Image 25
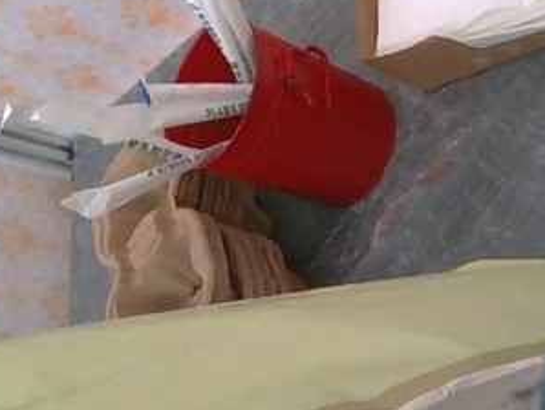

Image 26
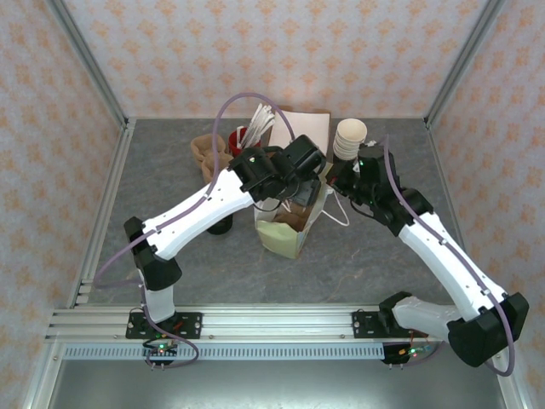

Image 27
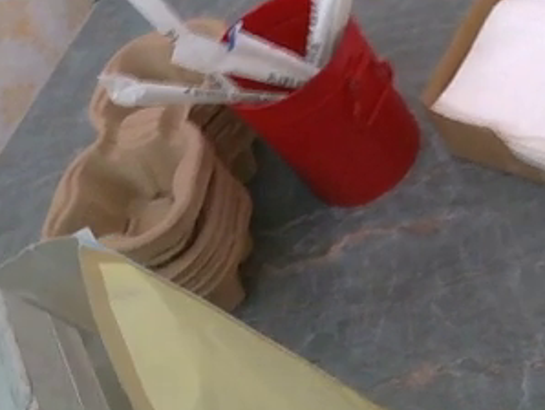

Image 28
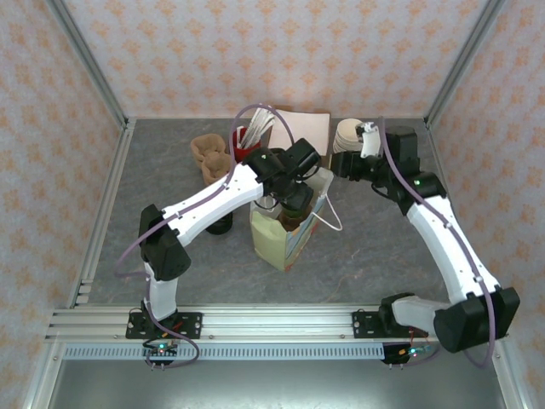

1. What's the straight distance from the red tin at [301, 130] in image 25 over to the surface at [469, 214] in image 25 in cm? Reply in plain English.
Somewhere around 11.0 centimetres.
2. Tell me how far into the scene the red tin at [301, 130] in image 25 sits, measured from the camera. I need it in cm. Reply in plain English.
That's 42.1 centimetres.
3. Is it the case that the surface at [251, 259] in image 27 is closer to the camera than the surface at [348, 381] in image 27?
No
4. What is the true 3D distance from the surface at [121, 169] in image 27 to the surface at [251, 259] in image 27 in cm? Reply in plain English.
My estimate is 10.8 centimetres.
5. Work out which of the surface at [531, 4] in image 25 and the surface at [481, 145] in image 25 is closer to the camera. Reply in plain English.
The surface at [531, 4] in image 25 is nearer the lens.
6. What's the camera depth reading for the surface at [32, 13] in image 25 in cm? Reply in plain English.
Estimated at 72.4 centimetres.
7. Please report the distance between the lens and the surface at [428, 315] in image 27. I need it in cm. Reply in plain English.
Maybe 41.7 centimetres.
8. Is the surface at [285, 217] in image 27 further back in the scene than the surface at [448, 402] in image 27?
Yes
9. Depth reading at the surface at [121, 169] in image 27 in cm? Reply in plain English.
Somewhere near 49.1 centimetres.
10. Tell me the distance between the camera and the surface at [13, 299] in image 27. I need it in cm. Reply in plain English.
That's 14.0 centimetres.
